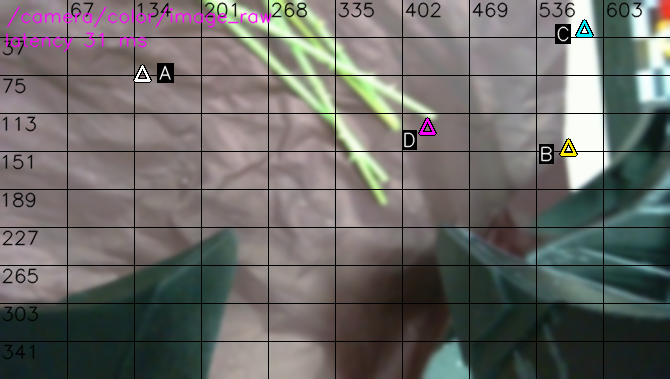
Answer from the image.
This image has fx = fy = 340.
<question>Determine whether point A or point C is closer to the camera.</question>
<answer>Point A</answer>
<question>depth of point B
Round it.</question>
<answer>38 cm</answer>
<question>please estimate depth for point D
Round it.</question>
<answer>28 cm</answer>
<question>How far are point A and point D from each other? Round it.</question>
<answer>20 cm</answer>
